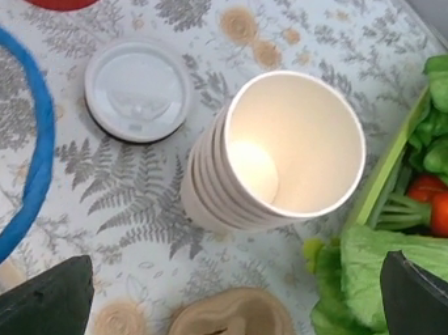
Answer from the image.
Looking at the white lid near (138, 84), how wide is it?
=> 9.0 cm
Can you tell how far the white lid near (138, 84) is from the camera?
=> 44.7 cm
